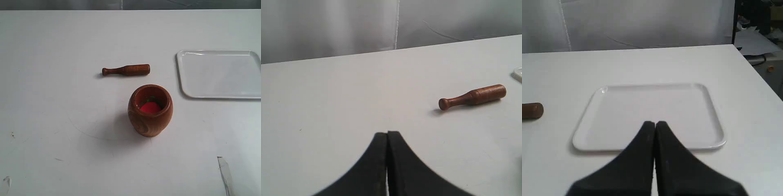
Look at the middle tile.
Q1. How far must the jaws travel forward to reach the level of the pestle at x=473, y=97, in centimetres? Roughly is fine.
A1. 28 centimetres.

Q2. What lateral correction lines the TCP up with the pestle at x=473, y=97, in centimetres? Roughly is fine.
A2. 16 centimetres right.

